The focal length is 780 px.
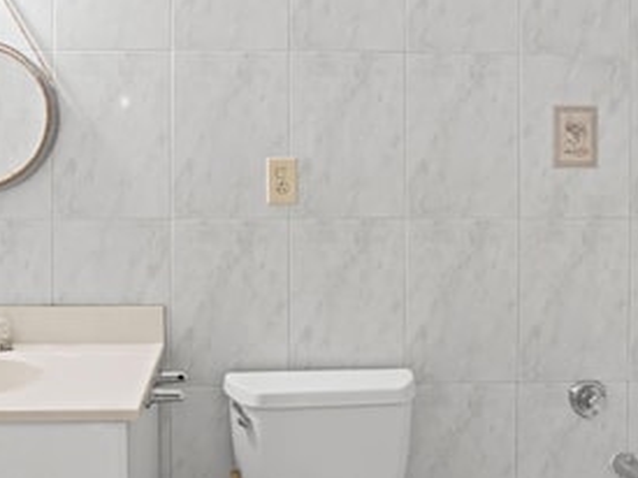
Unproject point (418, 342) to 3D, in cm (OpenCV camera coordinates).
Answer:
(24, 26, 200)

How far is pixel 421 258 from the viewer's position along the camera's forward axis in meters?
1.99

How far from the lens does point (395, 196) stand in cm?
198

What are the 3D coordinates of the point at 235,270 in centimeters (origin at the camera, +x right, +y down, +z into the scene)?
(-21, 8, 193)

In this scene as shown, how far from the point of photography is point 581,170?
6.72ft

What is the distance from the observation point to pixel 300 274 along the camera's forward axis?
195 centimetres

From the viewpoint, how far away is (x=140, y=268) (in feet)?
6.26

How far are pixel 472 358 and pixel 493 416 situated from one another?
0.52ft

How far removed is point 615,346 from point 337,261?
755 millimetres

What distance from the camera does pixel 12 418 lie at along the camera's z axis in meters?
1.30

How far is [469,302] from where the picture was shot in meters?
2.02

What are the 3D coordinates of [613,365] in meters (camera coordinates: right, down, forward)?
(0.75, 0.32, 2.09)

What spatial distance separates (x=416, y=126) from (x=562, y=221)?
45 centimetres

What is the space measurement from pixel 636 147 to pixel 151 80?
1.25 m

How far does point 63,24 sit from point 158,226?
55 centimetres

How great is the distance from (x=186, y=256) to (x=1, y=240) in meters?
0.46

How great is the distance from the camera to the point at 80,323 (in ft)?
6.15

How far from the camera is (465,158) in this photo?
200cm
